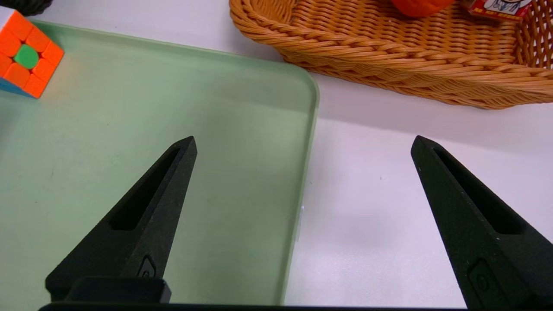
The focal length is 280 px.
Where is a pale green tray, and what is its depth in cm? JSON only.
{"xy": [139, 93], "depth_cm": 27.1}
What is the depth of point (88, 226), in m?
0.234
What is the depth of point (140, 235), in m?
0.070
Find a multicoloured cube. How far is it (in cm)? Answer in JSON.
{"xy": [31, 55], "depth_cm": 25.0}
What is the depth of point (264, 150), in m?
0.254
